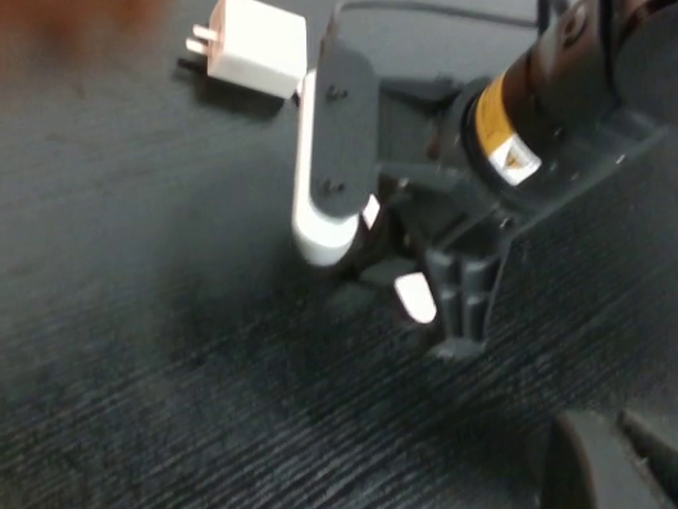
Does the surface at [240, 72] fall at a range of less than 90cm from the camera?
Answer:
yes
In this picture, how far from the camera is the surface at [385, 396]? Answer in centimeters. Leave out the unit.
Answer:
42.2
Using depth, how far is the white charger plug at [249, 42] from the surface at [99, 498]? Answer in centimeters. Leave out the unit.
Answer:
25.9
